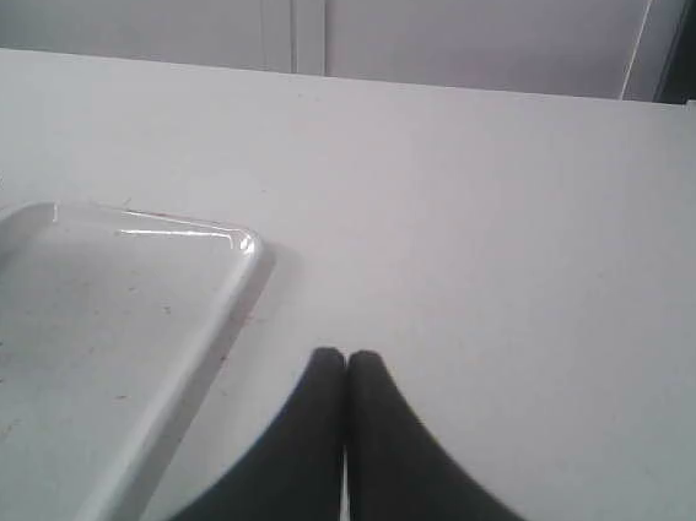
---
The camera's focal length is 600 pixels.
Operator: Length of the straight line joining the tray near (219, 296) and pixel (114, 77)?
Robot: around 45.2 cm
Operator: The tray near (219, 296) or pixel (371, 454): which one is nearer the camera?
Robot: pixel (371, 454)
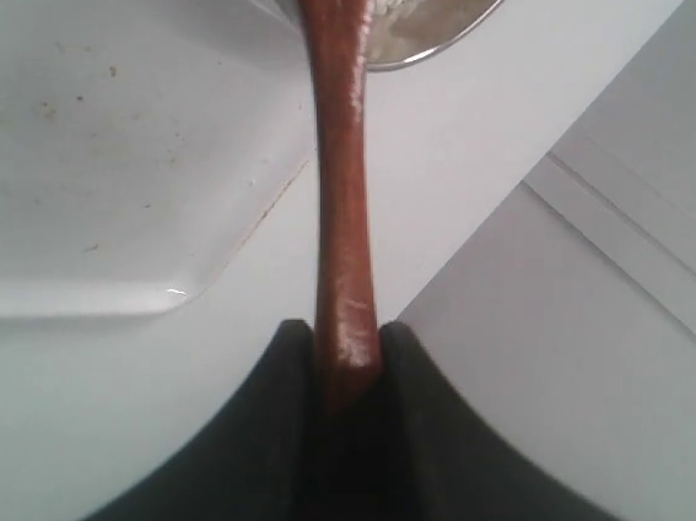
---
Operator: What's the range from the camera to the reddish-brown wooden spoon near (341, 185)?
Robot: around 10.3 cm
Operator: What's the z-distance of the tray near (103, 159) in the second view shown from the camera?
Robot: around 26.2 cm
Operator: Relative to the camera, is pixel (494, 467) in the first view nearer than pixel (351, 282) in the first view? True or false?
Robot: true
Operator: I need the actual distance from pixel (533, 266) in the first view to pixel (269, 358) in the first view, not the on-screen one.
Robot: around 19.6 cm
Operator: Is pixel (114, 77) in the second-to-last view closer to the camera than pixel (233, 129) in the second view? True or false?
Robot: false
